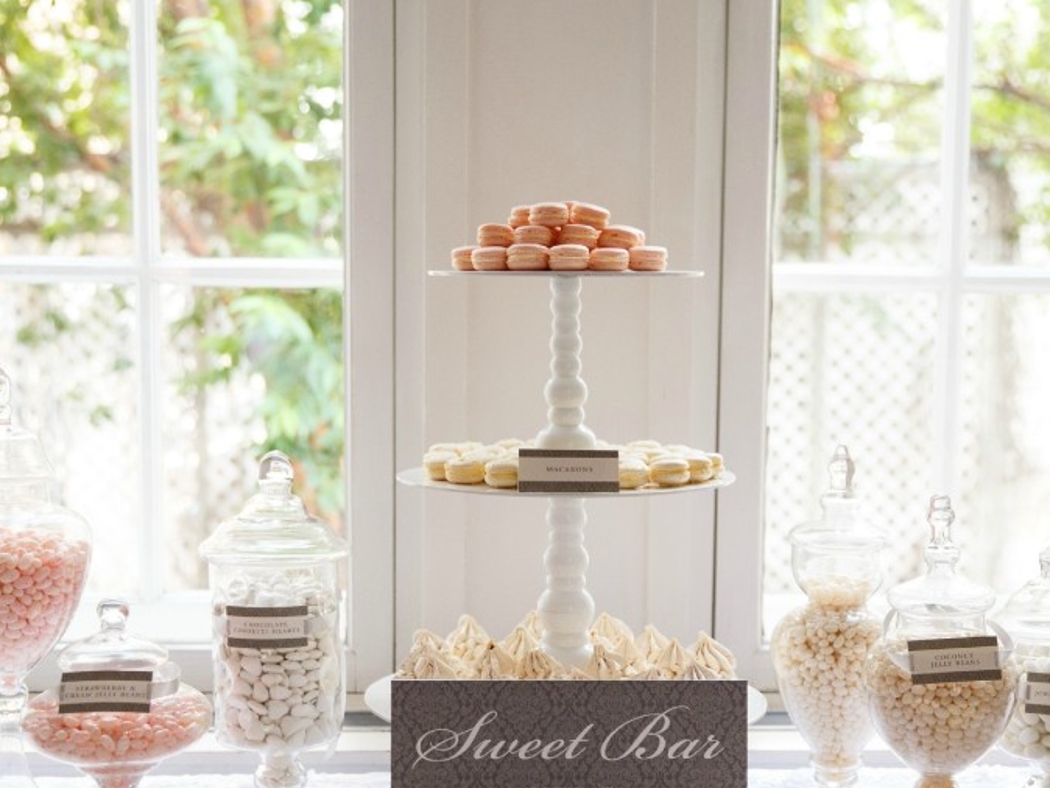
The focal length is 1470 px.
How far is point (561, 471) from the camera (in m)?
1.54
